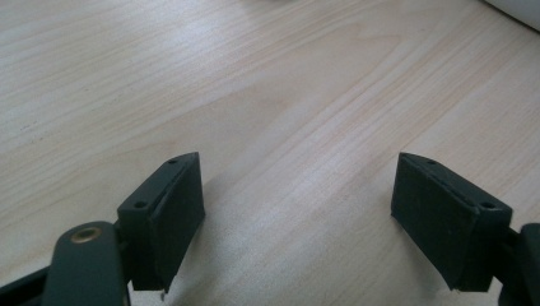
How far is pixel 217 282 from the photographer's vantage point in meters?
0.095

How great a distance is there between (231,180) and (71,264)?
6.5cm

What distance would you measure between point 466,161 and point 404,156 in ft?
0.171

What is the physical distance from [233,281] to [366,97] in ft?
0.331

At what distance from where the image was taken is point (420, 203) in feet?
0.253

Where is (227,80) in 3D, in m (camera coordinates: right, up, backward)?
(-0.022, 0.037, -0.140)

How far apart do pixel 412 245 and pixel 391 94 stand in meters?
0.072

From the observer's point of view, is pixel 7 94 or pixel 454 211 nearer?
pixel 454 211

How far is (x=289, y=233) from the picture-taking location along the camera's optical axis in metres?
0.103

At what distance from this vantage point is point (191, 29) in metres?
0.159

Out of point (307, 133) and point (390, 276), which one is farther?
point (307, 133)

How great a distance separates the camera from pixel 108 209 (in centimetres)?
10.8

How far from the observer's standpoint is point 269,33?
0.516 ft

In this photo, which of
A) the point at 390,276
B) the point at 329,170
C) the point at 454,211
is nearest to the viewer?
the point at 454,211

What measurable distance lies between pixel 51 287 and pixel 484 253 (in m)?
0.088

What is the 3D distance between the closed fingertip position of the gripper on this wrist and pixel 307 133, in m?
0.021

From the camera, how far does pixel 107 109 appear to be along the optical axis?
5.18 inches

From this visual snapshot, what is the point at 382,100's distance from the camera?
5.27 inches

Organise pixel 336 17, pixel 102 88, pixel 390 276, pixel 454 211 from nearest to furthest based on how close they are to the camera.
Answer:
pixel 454 211
pixel 390 276
pixel 102 88
pixel 336 17

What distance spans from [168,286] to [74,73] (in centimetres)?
13.0

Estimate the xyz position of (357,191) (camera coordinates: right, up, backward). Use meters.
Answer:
(0.035, -0.016, -0.111)

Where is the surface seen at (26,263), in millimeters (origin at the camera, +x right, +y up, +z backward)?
(-87, -39, -98)

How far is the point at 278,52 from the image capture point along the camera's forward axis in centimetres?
15.0

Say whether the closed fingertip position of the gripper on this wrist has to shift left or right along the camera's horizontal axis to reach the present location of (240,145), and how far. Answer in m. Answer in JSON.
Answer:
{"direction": "left", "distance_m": 0.023}

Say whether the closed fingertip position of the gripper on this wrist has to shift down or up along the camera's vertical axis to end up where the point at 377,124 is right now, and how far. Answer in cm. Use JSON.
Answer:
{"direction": "up", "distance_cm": 2.1}

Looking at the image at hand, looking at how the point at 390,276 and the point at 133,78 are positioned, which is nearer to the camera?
the point at 390,276

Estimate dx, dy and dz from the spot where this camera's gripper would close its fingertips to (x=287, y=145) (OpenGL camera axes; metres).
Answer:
(-0.002, 0.011, -0.008)
